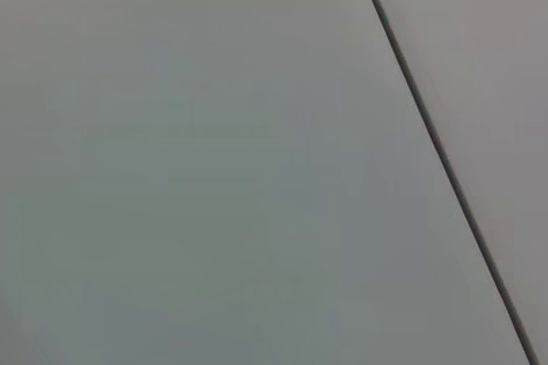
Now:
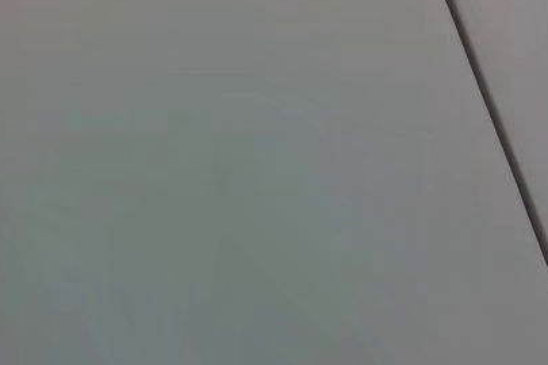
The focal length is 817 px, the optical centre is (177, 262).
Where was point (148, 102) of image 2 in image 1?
[170, 240]
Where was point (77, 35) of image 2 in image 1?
[106, 182]
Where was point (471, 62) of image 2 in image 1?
[462, 200]
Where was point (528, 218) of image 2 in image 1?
[522, 342]
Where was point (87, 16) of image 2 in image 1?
[115, 165]
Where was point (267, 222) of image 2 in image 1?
[281, 349]
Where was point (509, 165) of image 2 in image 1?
[502, 293]
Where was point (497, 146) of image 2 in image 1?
[490, 276]
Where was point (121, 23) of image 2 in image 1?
[145, 170]
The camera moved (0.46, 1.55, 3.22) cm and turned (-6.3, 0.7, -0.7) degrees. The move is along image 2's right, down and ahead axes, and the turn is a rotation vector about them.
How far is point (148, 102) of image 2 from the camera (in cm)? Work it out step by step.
Match in image 1: (170, 240)
Lens distortion: small
With the camera's turn undone = (170, 240) rotated by (6.3, -0.7, 0.7) degrees = (161, 149)
Parallax in y = 149 - 102 = 47 px
Pixels from centre = 149 - 262 = -113 px
Depth = (focal length × move down - pixels from centre × move ahead) / parallax = (817 × 1.55 - (-113) × 3.22) / 47 = (1266.35 - (-363.86)) / 47 = 1630.21 / 47 = 34.7 cm
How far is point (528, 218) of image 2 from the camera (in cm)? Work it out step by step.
Match in image 1: (522, 342)
Lens distortion: small
With the camera's turn undone = (522, 342) rotated by (6.3, -0.7, 0.7) degrees = (508, 256)
Parallax in y = 256 - 218 = 38 px
Pixels from centre = 256 - 262 = -6 px
Depth = (focal length × move down - pixels from centre × move ahead) / parallax = (817 × 1.55 - (-6) × 3.22) / 38 = (1266.35 - (-19.32)) / 38 = 1285.67 / 38 = 33.8 cm
